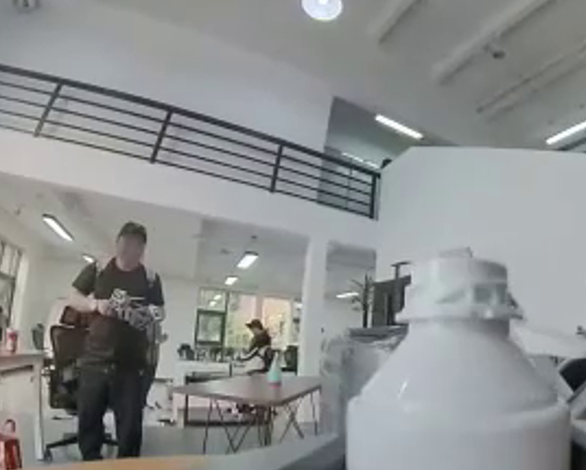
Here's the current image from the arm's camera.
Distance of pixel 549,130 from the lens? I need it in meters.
approximately 7.605 meters

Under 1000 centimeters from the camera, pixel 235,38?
yes

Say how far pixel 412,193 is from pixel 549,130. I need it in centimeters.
approximately 632.1 centimeters

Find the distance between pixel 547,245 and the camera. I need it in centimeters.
approximately 271.8 centimeters

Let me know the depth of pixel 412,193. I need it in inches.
approximately 215.0 inches

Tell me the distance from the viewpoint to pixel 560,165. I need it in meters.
approximately 2.725 meters

